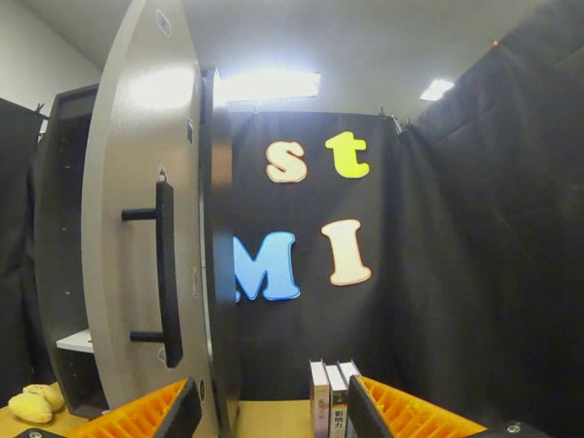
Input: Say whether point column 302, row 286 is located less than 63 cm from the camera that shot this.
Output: No.
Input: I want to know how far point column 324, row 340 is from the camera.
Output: About 105.9 cm.
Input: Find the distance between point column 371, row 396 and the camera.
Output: About 11.8 cm.
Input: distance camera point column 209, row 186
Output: About 51.1 cm.
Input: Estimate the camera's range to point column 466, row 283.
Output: About 85.9 cm.
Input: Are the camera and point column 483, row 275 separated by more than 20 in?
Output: Yes.
